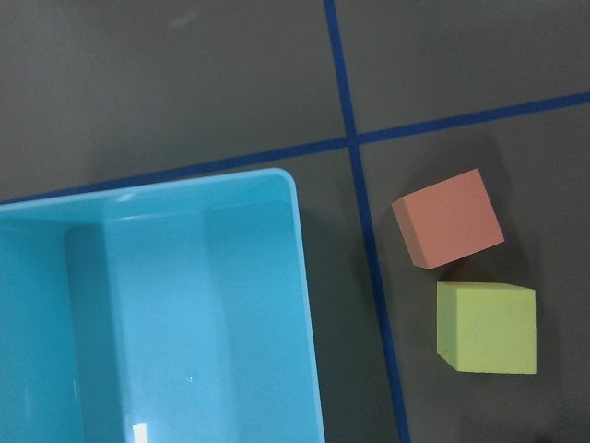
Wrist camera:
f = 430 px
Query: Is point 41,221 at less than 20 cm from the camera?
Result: Nope.
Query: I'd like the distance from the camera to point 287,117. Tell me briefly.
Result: Maybe 40.4 cm.
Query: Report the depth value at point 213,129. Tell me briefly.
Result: Somewhere near 40.7 cm.
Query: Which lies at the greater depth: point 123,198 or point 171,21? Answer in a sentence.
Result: That's point 171,21.
